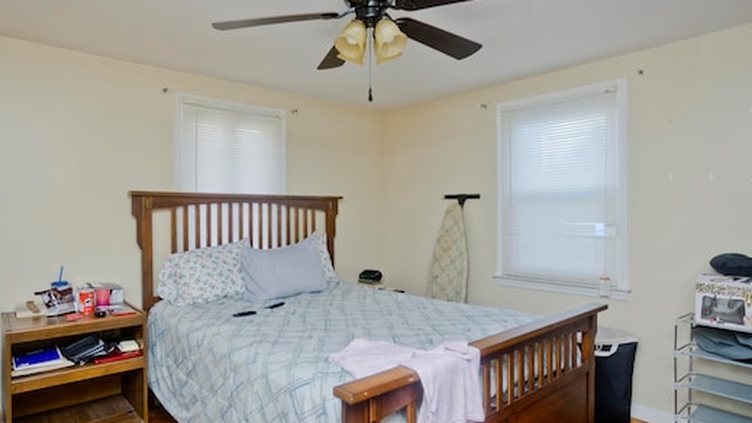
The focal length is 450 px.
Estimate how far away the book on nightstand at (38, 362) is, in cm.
240.2
